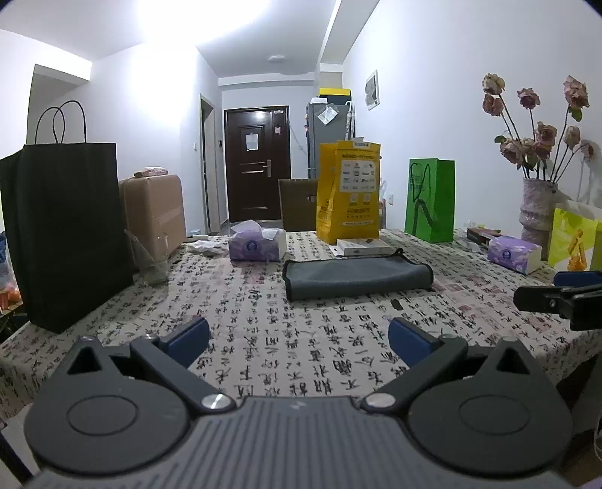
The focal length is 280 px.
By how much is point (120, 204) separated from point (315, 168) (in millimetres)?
2978

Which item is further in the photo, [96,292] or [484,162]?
[484,162]

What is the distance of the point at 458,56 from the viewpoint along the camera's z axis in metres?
0.982

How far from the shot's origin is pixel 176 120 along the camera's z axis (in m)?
2.624

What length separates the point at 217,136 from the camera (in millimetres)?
4371

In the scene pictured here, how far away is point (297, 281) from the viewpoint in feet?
1.644

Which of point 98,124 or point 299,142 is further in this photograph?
point 299,142

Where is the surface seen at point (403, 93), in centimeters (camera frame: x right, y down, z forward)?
(74.7, -113.9, 170.1)

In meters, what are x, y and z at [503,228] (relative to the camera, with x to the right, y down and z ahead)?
(0.834, -0.092, 0.927)

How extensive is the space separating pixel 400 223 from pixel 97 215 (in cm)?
200.5

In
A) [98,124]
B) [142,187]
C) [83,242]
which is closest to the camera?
[83,242]

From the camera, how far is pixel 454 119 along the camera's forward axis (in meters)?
1.172

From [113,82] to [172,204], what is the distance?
3.112 meters

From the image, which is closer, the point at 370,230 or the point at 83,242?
the point at 83,242

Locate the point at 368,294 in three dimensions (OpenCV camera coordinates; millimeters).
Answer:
(127, 80, 507)

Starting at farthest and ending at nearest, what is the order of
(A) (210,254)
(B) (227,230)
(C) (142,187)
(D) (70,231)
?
(B) (227,230)
(A) (210,254)
(C) (142,187)
(D) (70,231)

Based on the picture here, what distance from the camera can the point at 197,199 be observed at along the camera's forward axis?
3.427 meters

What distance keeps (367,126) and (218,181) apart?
2780mm

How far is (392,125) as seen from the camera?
2.029 m

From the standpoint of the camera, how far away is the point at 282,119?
468.7 cm

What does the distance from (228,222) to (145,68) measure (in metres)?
3.143

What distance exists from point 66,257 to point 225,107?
502.7cm

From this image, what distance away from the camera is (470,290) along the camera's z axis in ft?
1.605
